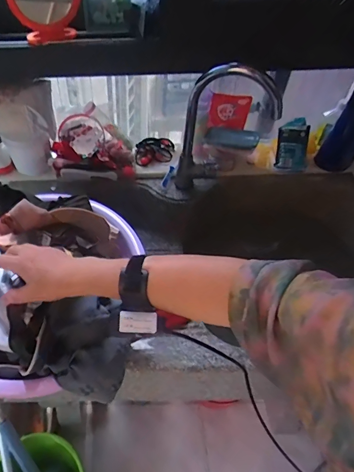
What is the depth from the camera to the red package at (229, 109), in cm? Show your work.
Edge pixels: (208, 110), (249, 110)
Real size across the view ≈ 10.9 cm
Apparent size = 249 − 208 = 41 px
Focal length ≈ 370 px
Distance = focal length × real size / apparent size = 370 × 10.9 / 41 = 98.4 cm
